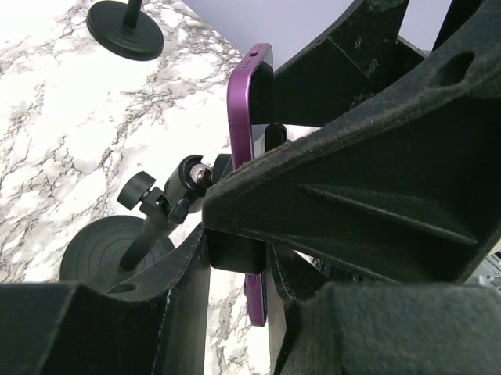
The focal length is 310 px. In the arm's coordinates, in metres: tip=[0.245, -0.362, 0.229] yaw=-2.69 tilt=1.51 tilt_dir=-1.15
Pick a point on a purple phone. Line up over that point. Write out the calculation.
Purple phone: at (249, 99)
Going straight down, the gripper lands at: (239, 230)
Gap right in the image ≈ -0.029 m, after correcting for the viewing angle (in raw pixels, the point is right of the landing spot)
Gap up in the image ≈ 0.014 m
Image right, in the arm's axes = (cos(yaw), sin(yaw)) = (cos(-2.69), sin(-2.69)) = (-0.900, -0.436)
Image up, in the arm's axes = (-sin(yaw), cos(yaw)) = (0.436, -0.900)
Move = gap right × image right + gap up × image up = -0.029 × (-0.900, -0.436) + 0.014 × (0.436, -0.900) = (0.032, 0.000) m
New position = tip + move = (0.245, -0.362) + (0.032, 0.000) = (0.277, -0.362) m
Length of the move = √(0.032² + 0.000²) = 0.032 m
Lined up before moving (within 0.02 m)? 0.032 ≥ 0.02, so no
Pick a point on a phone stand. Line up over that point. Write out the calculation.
Phone stand: at (122, 29)
Going straight down, the gripper lands at: (239, 230)
Gap right in the image ≈ -0.118 m
Gap up in the image ≈ 0.393 m
Image right, in the arm's axes = (cos(yaw), sin(yaw)) = (cos(-2.69), sin(-2.69)) = (-0.900, -0.436)
Image up, in the arm's axes = (-sin(yaw), cos(yaw)) = (0.436, -0.900)
Move = gap right × image right + gap up × image up = -0.118 × (-0.900, -0.436) + 0.393 × (0.436, -0.900) = (0.278, -0.302) m
New position = tip + move = (0.245, -0.362) + (0.278, -0.302) = (0.523, -0.664) m
Length of the move = √(0.278² + (-0.302)²) = 0.410 m
Lined up before moving (within 0.02 m)? 0.410 ≥ 0.02, so no
